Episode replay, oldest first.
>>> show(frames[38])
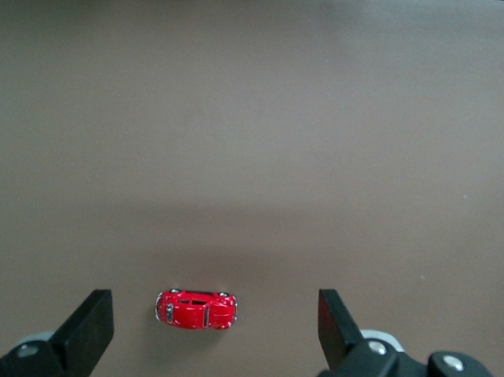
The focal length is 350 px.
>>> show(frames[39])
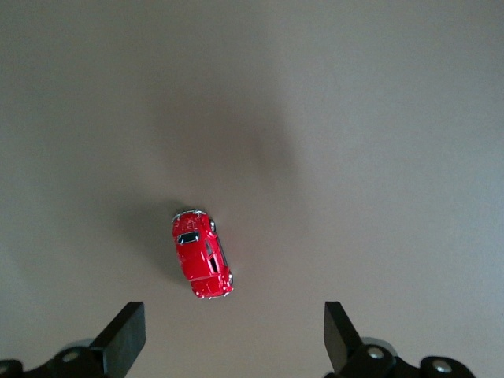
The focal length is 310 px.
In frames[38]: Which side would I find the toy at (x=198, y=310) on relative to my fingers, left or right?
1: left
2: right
1
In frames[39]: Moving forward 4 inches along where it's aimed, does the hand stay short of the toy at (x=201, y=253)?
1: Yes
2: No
1
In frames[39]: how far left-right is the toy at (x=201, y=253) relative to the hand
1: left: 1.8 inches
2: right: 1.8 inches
1
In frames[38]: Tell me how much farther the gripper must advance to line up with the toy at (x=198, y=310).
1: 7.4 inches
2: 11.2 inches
2
